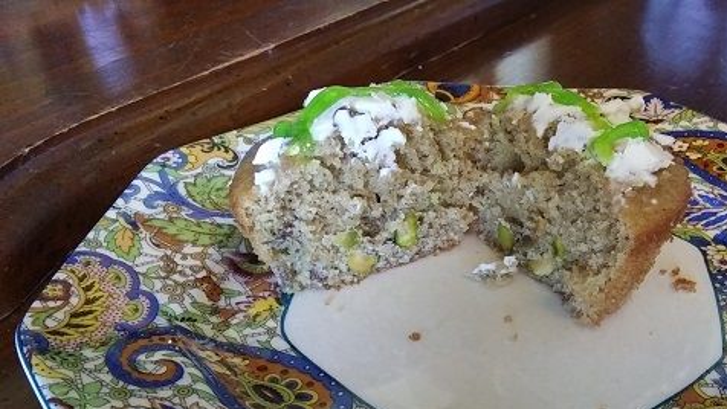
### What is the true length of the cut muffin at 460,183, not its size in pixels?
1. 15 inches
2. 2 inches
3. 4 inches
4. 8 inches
3.

